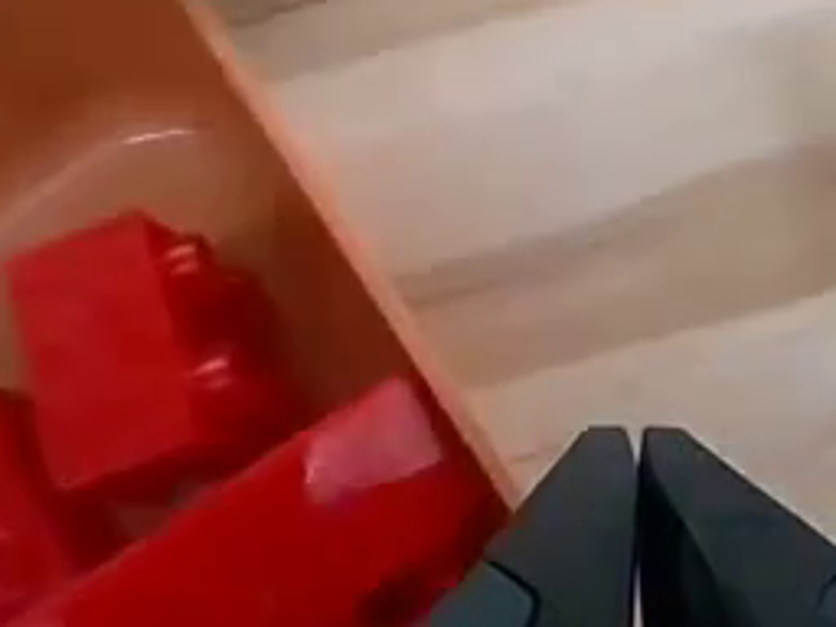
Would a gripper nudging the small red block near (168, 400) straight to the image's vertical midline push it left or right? Right
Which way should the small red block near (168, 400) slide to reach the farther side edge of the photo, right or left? Right
